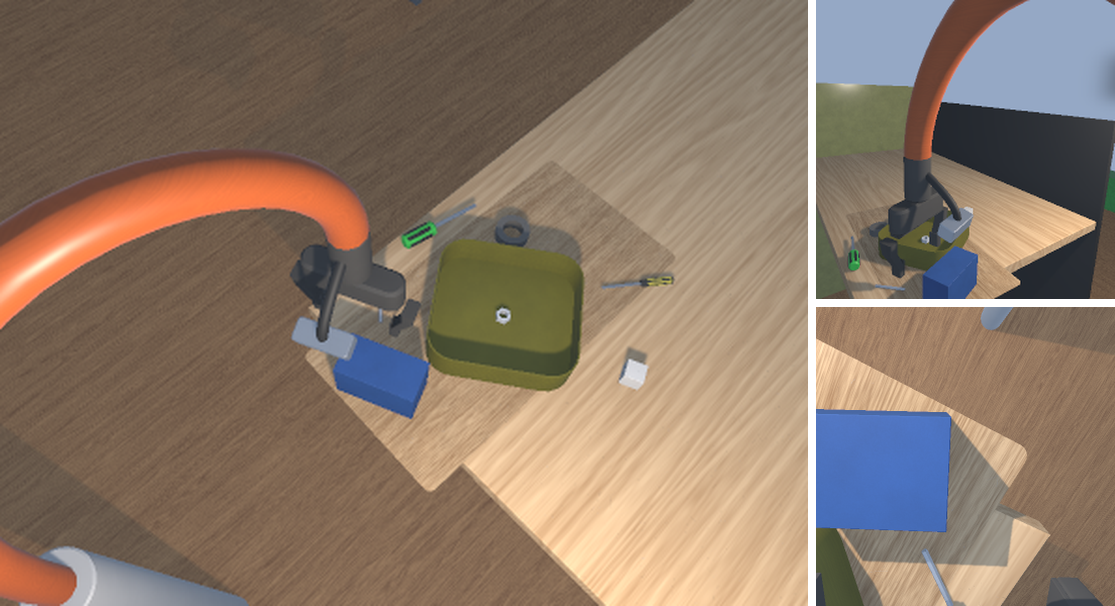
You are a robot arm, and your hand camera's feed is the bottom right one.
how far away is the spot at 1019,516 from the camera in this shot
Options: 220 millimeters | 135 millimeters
220 millimeters
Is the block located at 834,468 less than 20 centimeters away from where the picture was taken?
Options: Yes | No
Yes
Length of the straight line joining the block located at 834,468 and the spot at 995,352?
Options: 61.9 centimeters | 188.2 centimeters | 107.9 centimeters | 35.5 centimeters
107.9 centimeters
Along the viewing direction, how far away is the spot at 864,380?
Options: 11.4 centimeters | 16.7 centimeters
16.7 centimeters
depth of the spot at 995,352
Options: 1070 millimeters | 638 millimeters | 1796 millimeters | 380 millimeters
1070 millimeters
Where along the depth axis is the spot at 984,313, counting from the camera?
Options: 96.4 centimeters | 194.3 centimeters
96.4 centimeters
